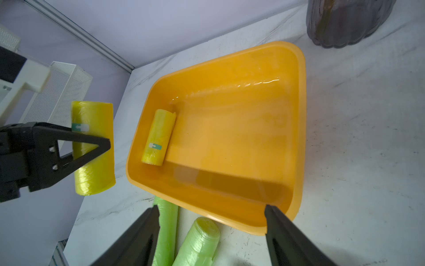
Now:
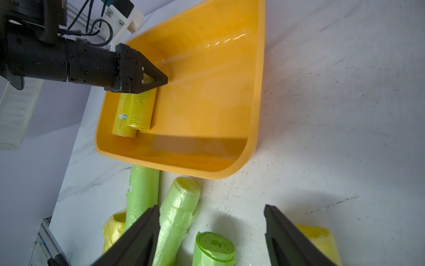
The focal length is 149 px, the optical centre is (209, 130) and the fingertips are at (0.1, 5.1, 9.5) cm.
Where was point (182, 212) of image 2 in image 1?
[203, 257]
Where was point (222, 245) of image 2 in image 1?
out of view
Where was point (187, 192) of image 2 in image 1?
[208, 237]
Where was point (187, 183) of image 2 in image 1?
[207, 225]
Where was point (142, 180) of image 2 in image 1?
[162, 216]
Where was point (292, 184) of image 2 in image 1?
[314, 238]
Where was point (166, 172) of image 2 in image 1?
[186, 209]
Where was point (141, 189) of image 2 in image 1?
[161, 226]
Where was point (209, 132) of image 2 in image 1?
[241, 171]
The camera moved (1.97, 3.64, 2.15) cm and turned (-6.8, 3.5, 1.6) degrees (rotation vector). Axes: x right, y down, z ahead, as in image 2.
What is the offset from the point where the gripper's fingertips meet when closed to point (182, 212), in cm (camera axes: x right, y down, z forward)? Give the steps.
In image 1: (203, 257)
Lens distortion: small, but non-square pixels can throw off triangulation
Estimated depth ≈ 21.3 cm
Right of the camera ≈ -3.9 cm
Down from the camera ≈ 10.9 cm
Offset = (right, down, depth) − fingertips = (-3.9, 10.9, 21.3) − (0.1, 5.1, 9.5) = (-4.0, 5.8, 11.8) cm
Would closing now pinch that exact spot? no
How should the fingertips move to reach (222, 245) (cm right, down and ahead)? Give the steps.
In image 1: out of view, so can't triangulate
Estimated depth ≈ 19.6 cm
Right of the camera ≈ 1.6 cm
Down from the camera ≈ 14.2 cm
Offset = (right, down, depth) − fingertips = (1.6, 14.2, 19.6) − (0.1, 5.1, 9.5) = (1.5, 9.1, 10.1) cm
Would closing now pinch that exact spot? no
